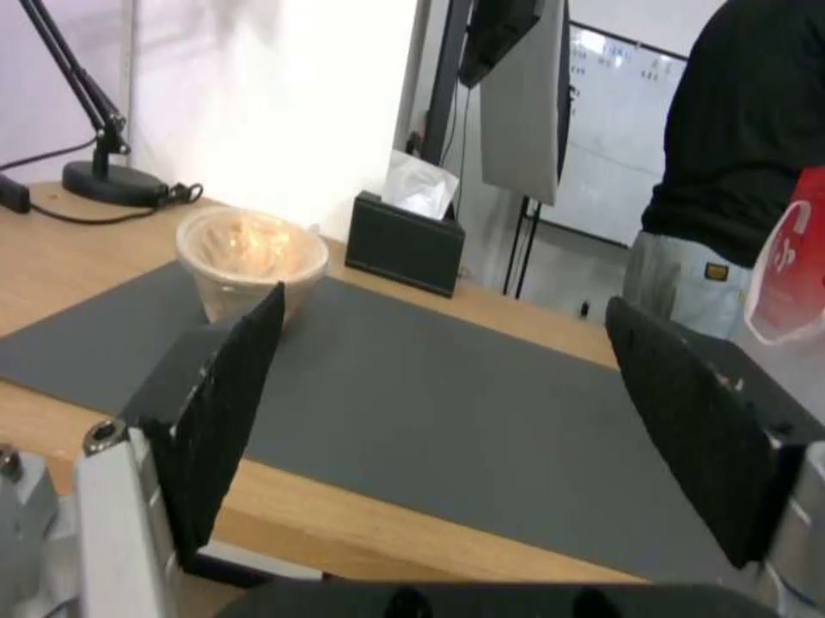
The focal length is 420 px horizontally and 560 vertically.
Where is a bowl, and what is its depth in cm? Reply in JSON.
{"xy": [251, 258], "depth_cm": 49.8}
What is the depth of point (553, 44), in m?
1.519
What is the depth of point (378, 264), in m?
0.716
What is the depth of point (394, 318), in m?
0.575
